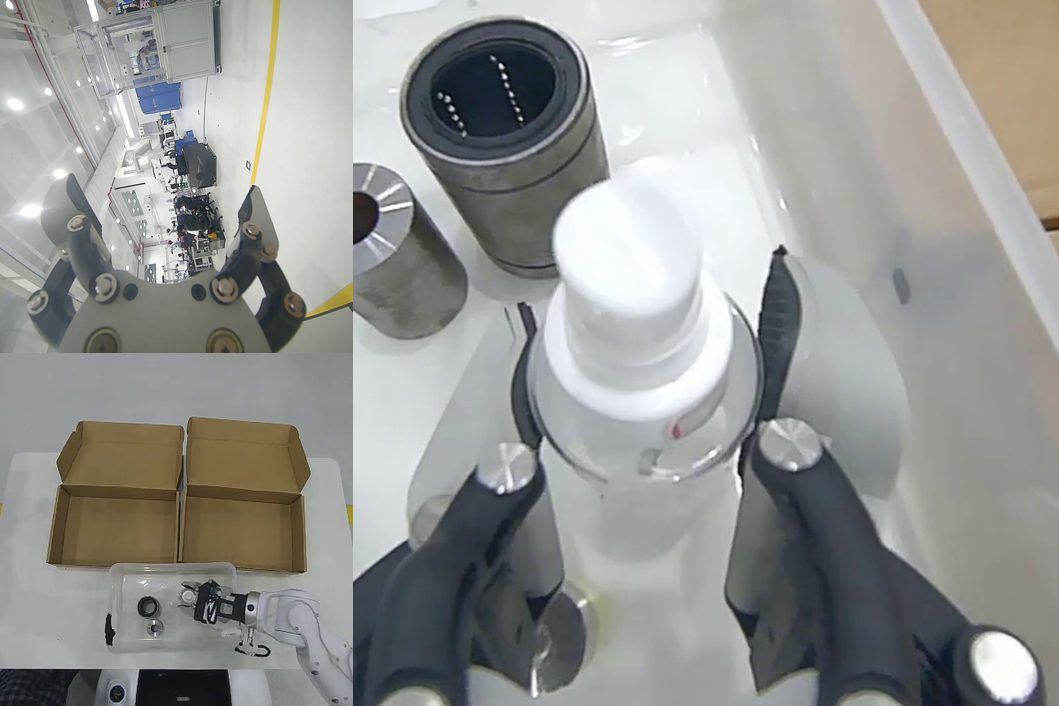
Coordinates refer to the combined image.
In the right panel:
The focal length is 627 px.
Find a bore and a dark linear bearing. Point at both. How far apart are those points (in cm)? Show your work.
Bore: pixel (372, 251), depth ≈ 16.9 cm
Dark linear bearing: pixel (506, 138), depth ≈ 15.6 cm
Difference in the image plane ≈ 4.8 cm
Depth difference = 16.9 − 15.6 = 1.3 cm
Straight-line distance = √(difference in the image plane² + depth difference²) = √(4.8² + 1.3²) = 5.0 cm
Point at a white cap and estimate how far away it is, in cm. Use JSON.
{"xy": [627, 244], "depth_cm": 7.6}
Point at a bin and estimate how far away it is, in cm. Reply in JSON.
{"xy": [968, 167], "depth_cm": 11.9}
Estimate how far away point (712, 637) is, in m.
0.178
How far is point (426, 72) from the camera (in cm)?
16.7
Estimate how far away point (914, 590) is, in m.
0.079
